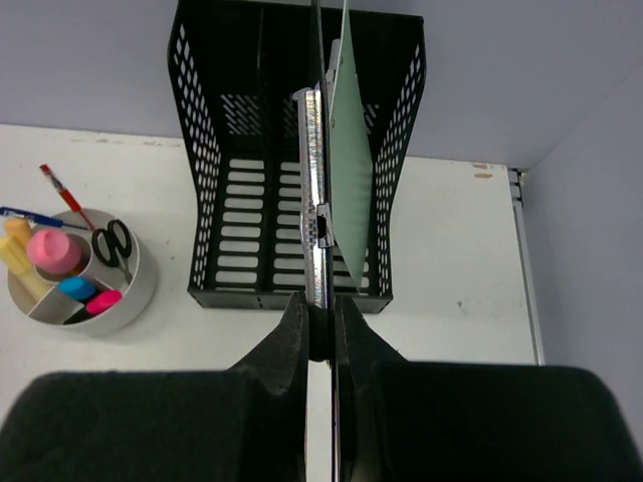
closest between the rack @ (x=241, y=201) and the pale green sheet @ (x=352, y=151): the pale green sheet
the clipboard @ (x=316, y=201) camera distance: 125 mm
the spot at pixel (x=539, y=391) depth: 33 mm
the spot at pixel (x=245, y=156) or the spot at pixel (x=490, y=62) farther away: the spot at pixel (x=245, y=156)
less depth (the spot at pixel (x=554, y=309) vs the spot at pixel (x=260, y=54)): the spot at pixel (x=260, y=54)
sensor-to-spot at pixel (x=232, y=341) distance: 537 mm
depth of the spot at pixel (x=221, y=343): 534 mm
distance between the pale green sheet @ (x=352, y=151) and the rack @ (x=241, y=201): 206 mm
